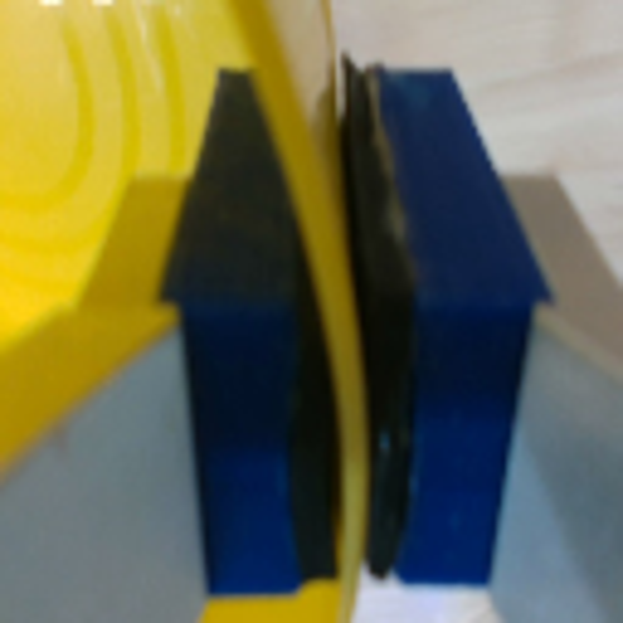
- what depth is the surface at (352, 31) at
A rough figure will do.
- 10 inches.
- How far does the surface at (542, 148) lie from the point of view of this shot? A rough figure will do.
- 10 inches.
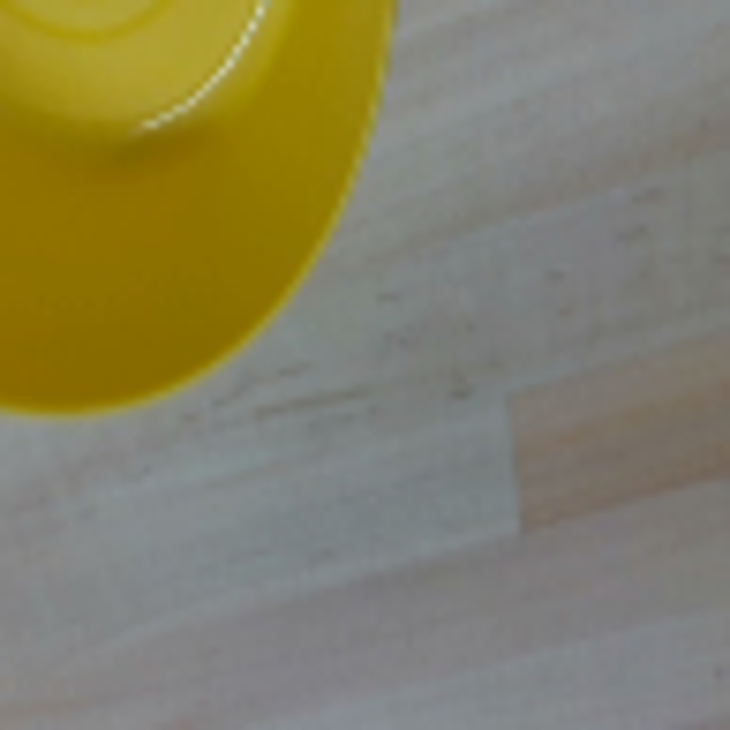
- what depth is the surface at (688, 515) at
A rough figure will do.
- 10 inches.
- How far does the surface at (304, 176) lie from the point of view of this shot? A rough figure will do.
- 7 inches.
